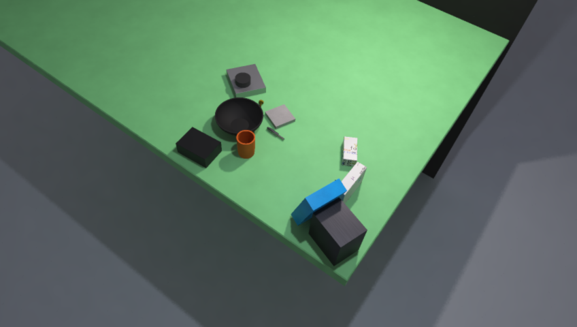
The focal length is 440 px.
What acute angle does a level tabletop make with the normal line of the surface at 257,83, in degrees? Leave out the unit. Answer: 90
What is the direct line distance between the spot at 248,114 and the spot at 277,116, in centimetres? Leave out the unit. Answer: 7
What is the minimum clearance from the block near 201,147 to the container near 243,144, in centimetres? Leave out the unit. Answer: 3
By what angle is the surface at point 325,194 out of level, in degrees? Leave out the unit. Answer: 17
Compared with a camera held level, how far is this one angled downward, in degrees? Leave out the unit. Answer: 54
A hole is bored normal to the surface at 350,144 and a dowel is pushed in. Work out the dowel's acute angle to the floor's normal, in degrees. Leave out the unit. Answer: 0
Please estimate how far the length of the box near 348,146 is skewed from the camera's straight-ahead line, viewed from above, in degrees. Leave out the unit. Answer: 1
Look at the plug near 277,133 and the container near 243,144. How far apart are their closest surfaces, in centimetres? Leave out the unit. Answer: 6
